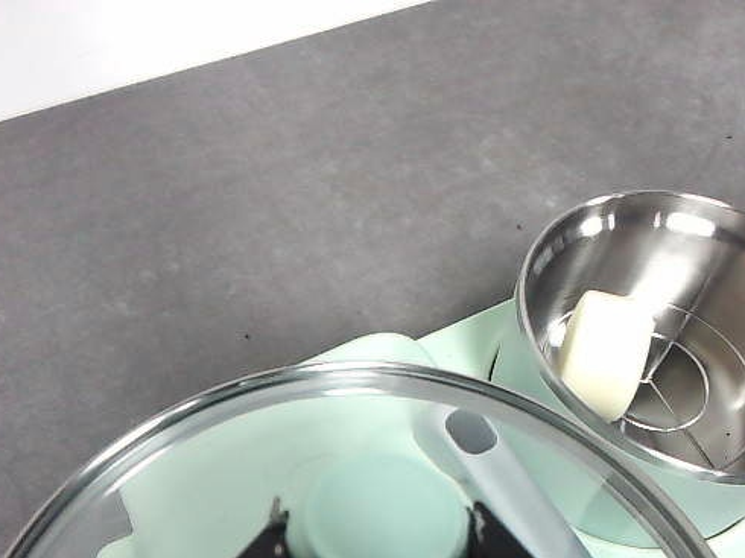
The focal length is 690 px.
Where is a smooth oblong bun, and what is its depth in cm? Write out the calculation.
Position in the image: (604, 353)
Edges: (561, 344), (644, 365)
Size in pixels = √((644 − 561)² + (365 − 344)²) = 86 px
Real size ≈ 3.9 cm
Distance = focal length × real size / size in pixels = 690 × 3.9 / 86 = 31.3 cm
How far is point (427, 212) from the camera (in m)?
0.534
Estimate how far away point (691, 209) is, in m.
0.343
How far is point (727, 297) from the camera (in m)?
0.360
